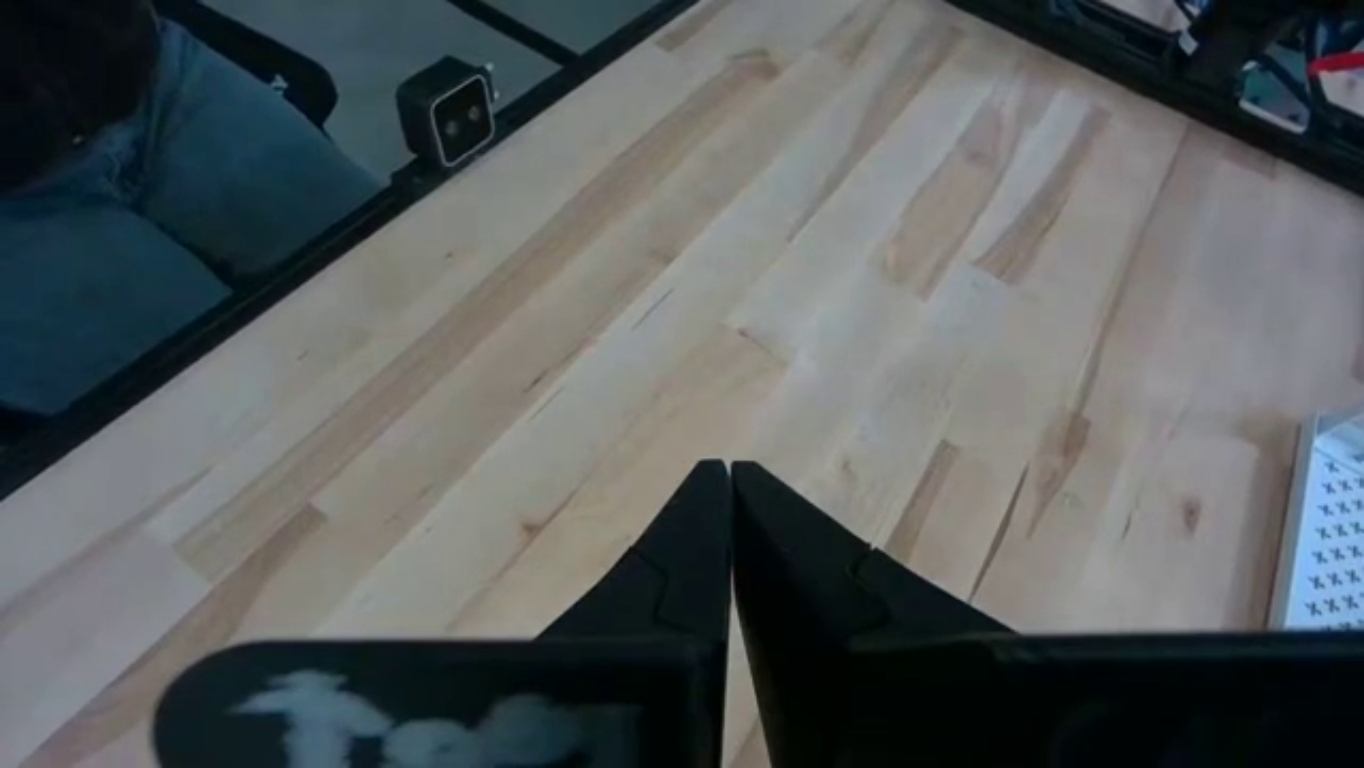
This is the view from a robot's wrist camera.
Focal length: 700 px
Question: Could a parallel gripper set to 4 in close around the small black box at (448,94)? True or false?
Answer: true

